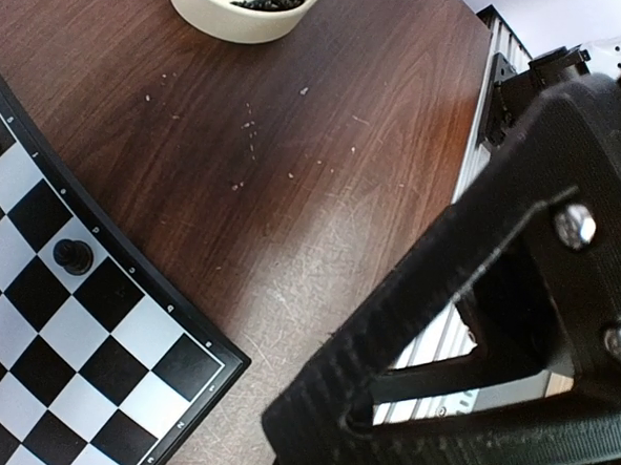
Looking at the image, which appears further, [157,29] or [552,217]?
[157,29]

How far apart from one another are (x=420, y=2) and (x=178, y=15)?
1.030 feet

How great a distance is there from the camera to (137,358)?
0.179 meters

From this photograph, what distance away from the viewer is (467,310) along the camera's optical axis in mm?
104

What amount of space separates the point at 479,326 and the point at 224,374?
15.8cm

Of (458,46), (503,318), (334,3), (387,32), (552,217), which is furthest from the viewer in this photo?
(458,46)

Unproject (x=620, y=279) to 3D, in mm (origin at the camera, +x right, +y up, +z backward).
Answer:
(50, -7, -41)

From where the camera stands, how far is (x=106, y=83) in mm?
204

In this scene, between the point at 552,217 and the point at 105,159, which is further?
the point at 105,159

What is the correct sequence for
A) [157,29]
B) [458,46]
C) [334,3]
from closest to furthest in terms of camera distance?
1. [157,29]
2. [334,3]
3. [458,46]

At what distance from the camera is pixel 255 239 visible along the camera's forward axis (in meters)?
0.241

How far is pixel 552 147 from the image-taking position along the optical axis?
0.148ft

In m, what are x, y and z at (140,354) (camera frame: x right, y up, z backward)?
(-0.099, -0.069, -0.180)

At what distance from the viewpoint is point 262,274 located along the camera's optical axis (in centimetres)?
24.0

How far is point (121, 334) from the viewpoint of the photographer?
17.7cm

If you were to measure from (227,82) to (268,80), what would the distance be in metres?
0.034

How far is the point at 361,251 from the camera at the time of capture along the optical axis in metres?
0.279

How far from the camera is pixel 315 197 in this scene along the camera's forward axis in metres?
0.267

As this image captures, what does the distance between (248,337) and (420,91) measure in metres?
0.296

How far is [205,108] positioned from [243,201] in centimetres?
7.3

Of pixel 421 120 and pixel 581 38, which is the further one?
pixel 581 38

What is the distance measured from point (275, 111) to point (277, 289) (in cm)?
13.4

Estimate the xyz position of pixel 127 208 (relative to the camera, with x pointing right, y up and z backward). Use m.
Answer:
(-0.116, 0.016, -0.204)
